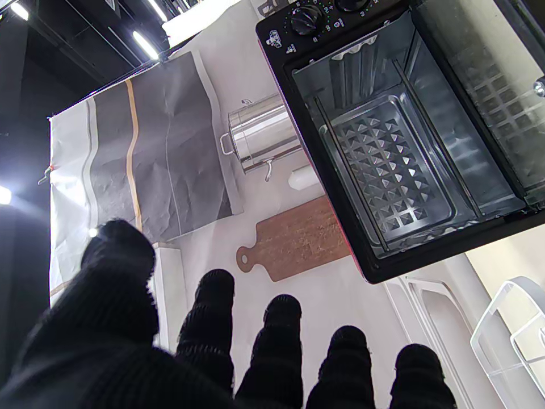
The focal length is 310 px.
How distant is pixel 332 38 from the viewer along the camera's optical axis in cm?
35.3

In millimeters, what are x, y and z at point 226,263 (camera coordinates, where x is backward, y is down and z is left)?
(-747, 142, 111)

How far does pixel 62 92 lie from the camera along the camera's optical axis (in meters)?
3.43

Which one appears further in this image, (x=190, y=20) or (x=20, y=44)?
(x=190, y=20)

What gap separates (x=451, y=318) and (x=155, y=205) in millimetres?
772

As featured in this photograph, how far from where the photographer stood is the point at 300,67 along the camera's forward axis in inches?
14.23

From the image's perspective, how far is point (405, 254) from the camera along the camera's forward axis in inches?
11.50

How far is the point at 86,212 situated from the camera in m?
1.01

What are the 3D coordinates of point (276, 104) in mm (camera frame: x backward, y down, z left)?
(-845, -270, -10)

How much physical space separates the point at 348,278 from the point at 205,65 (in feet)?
2.61

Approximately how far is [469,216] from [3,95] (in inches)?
135.74

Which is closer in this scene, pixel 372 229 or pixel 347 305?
pixel 372 229

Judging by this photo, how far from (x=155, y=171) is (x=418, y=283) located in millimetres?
749

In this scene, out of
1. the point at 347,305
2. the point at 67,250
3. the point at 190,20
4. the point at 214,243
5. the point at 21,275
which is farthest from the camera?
the point at 190,20

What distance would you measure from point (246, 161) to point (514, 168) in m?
0.59

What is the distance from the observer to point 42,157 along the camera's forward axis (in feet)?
9.23

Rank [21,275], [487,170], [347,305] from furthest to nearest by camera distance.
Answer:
[21,275], [347,305], [487,170]

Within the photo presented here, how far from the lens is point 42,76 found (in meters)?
3.17

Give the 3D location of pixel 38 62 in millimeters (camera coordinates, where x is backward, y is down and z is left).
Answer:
(-3263, -1483, 2437)

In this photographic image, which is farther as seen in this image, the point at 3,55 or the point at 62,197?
the point at 3,55

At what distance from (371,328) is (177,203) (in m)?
0.58

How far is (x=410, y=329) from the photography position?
0.58 meters

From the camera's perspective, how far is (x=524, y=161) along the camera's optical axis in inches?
11.91
